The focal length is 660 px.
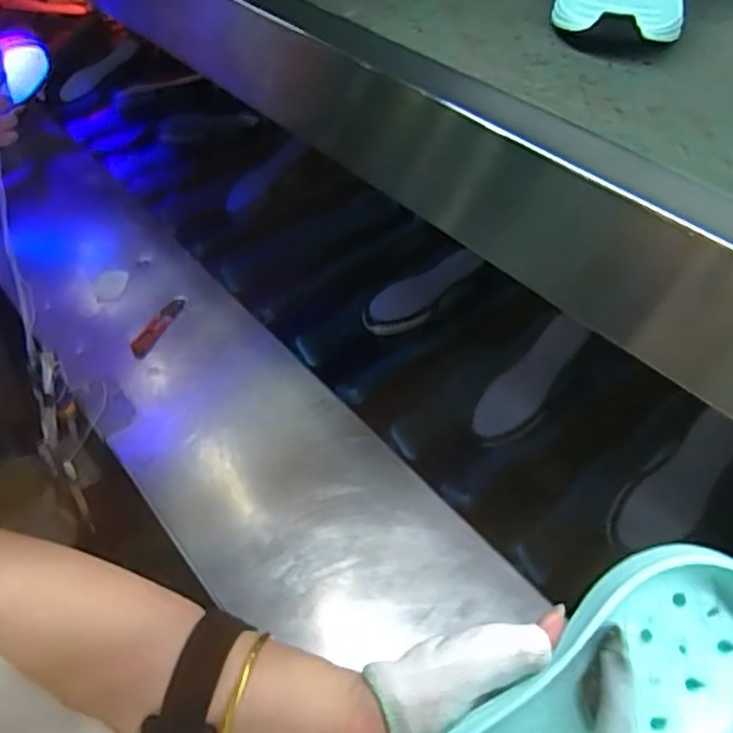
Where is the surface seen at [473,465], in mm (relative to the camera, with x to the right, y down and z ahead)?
(119, 110, 760)

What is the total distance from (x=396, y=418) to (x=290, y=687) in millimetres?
517

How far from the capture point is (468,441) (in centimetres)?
78.0

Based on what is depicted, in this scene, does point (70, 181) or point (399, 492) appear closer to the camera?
point (399, 492)

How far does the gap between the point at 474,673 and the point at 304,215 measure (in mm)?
869

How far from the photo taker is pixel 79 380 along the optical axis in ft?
2.630

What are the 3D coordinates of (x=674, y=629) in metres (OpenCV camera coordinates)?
(0.135, 0.115, 0.305)

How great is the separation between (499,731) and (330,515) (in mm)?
400

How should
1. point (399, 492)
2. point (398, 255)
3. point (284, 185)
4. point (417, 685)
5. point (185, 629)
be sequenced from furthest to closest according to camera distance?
point (284, 185), point (398, 255), point (399, 492), point (185, 629), point (417, 685)

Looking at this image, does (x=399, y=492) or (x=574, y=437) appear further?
(x=574, y=437)

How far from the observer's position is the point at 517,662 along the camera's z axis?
300 millimetres

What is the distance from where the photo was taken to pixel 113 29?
148.0 centimetres

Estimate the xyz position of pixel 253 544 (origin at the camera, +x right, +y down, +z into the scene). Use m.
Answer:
(-0.113, 0.174, 0.665)

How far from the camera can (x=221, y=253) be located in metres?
1.028

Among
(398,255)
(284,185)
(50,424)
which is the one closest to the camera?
(50,424)

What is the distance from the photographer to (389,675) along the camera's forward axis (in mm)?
300

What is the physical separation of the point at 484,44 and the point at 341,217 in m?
0.599

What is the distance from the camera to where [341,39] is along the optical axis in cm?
45.3

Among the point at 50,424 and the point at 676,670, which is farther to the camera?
the point at 50,424

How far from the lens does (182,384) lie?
79.8cm

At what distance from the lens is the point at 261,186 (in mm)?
1105

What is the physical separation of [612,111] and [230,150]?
0.885m

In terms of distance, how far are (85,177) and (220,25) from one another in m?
0.613
